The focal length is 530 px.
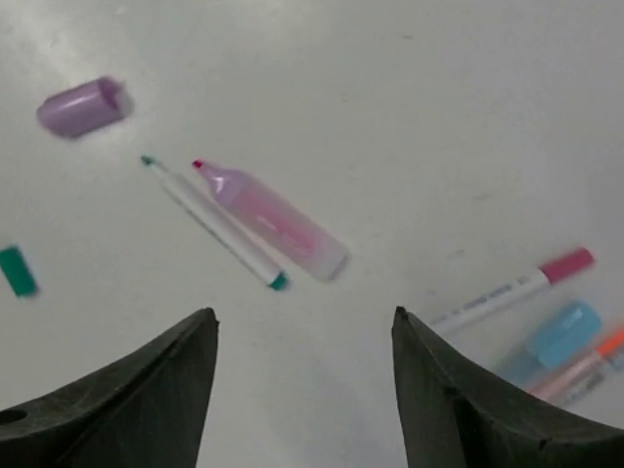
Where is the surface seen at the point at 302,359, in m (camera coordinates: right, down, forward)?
(-0.006, 0.081, 0.335)

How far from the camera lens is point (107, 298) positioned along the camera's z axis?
12.96 inches

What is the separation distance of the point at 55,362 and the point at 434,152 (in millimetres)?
274

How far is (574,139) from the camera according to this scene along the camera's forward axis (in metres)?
0.31

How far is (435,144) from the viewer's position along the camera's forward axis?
12.19 inches

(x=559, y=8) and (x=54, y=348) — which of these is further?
(x=54, y=348)

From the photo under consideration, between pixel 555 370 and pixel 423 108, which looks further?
pixel 555 370

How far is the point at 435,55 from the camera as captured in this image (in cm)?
30.1

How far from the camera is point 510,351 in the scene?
33.2 centimetres

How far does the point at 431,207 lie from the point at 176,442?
0.24 meters

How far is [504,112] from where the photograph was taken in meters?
0.31

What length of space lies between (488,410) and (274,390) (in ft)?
0.91

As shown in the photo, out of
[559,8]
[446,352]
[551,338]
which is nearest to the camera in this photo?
[446,352]

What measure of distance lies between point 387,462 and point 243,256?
0.17 meters

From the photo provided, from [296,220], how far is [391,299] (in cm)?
7.7

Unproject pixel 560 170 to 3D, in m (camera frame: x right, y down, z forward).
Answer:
(0.149, -0.038, 0.312)

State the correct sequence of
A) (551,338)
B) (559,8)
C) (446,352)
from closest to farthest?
(446,352)
(559,8)
(551,338)

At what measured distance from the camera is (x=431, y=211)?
0.32m

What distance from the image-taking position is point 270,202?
12.33 inches

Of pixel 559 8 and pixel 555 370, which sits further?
pixel 555 370

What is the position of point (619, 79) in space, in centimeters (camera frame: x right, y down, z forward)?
(17.8, -9.0, 30.2)

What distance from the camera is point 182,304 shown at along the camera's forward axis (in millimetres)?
329

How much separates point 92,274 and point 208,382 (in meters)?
0.22
